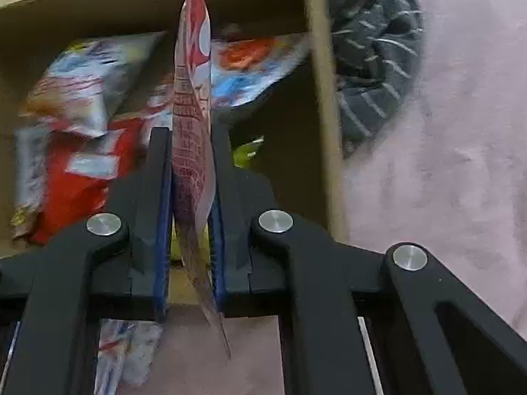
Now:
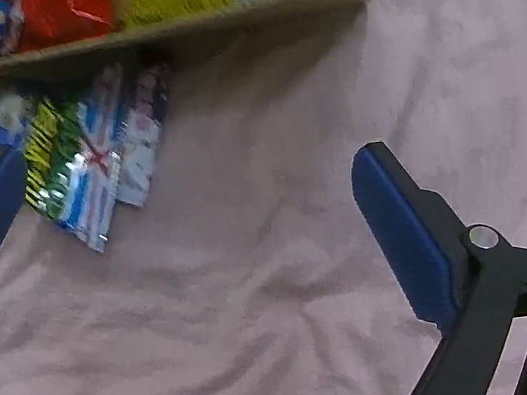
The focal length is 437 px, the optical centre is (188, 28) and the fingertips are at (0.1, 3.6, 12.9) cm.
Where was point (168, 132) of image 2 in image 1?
[167, 333]
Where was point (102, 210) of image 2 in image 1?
[109, 386]
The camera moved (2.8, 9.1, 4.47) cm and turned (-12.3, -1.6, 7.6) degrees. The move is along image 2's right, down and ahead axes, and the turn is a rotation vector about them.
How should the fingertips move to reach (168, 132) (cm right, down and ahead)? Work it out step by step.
In image 1: (167, 333)
Lens distortion: too large to triangulate
Depth ≈ 23.6 cm
Right of the camera ≈ -1.1 cm
Down from the camera ≈ 5.8 cm
Offset = (right, down, depth) − fingertips = (-1.1, 5.8, 23.6) − (0.1, 3.6, 12.9) = (-1.2, 2.2, 10.7) cm
Between the fingers? no
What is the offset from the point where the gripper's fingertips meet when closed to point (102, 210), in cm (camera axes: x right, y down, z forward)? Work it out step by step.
In image 1: (109, 386)
Lens distortion: large, but it has little effect on this depth
Corrected for the turn = (109, 386) rotated by (12.3, 1.6, -7.6) degrees = (167, 256)
Shift in x = 167 − 102 = 65 px
Pixels from centre = 167 − 188 = -21 px
Depth = (focal length × move right − pixels from centre × move ahead) ÷ shift = (437 × 2.8 − (-21) × 4.47) ÷ 65 = (1223.6 − (-93.87)) ÷ 65 = 1317.47 ÷ 65 = 20.3 cm
Right of the camera ≈ -4.3 cm
Down from the camera ≈ 9.1 cm
Offset = (right, down, depth) − fingertips = (-4.3, 9.1, 20.3) − (0.1, 3.6, 12.9) = (-4.4, 5.5, 7.4) cm
Between the fingers? no
